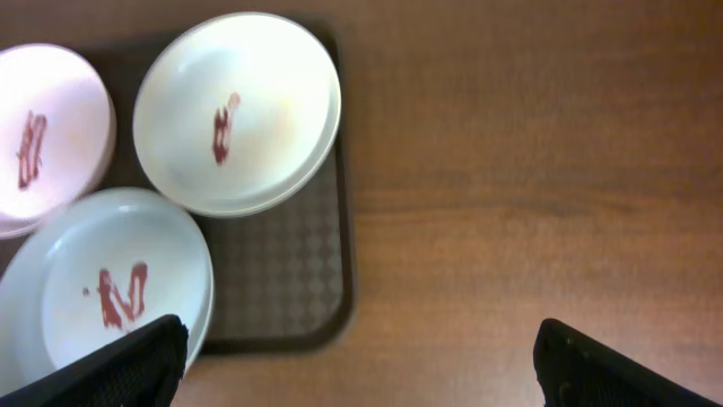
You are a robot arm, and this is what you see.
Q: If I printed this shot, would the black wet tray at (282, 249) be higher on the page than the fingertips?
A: yes
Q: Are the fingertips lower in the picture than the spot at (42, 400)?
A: no
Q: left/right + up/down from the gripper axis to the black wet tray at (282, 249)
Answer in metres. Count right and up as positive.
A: -0.064, -0.093
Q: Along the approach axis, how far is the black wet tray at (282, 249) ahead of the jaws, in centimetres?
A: 19.2
